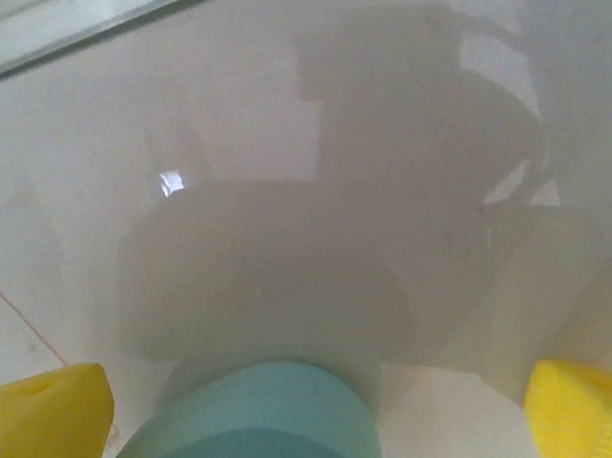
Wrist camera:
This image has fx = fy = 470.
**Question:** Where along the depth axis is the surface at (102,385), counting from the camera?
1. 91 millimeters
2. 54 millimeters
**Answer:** 1

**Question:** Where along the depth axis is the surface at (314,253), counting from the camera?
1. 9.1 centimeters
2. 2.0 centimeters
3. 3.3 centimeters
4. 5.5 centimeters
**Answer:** 1

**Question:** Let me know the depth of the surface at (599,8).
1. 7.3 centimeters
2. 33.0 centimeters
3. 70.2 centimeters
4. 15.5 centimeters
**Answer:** 1

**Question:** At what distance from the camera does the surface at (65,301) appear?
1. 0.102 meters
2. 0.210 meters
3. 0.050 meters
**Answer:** 1

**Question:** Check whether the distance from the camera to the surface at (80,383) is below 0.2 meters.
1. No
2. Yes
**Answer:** 2

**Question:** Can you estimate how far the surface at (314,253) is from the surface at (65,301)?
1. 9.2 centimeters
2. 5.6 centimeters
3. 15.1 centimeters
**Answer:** 2

